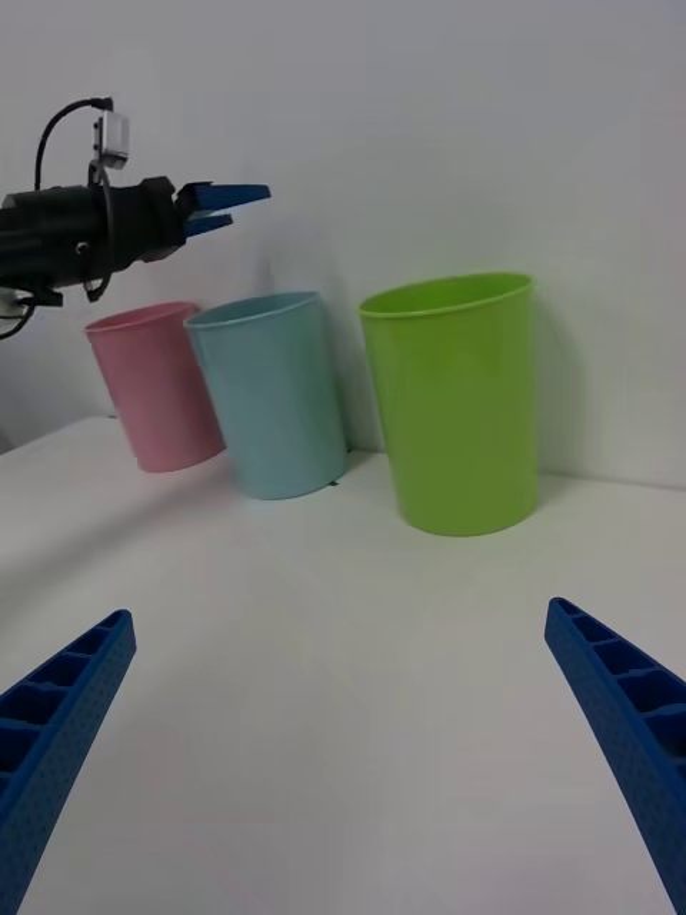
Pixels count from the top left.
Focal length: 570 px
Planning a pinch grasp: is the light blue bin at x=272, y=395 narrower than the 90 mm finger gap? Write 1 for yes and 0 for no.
0
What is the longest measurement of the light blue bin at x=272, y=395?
around 246 mm
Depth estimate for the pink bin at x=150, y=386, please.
around 735 mm
